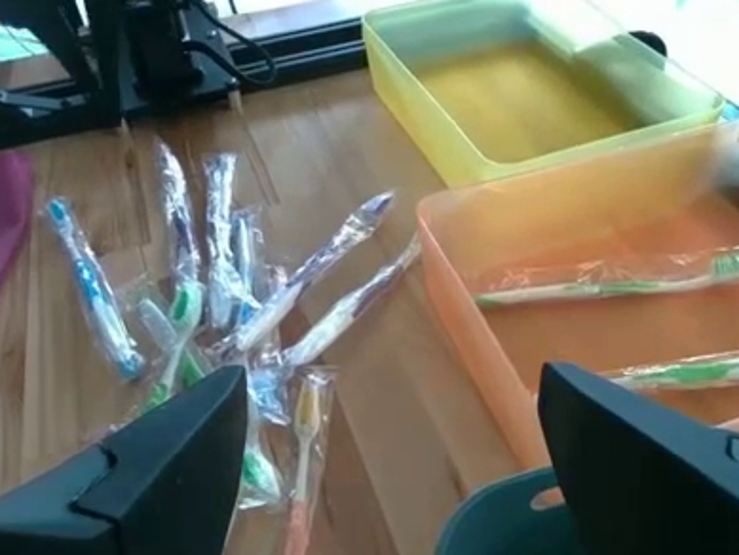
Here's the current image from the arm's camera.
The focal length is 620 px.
**Question:** Give the straight-line distance between the toothbrush at 734,263 and the tool tip. Use centimeters.
**Answer:** 36.0

**Question:** Robot, how far are your fingertips from the orange bin at 724,185 in centimeters?
**Answer:** 42.2

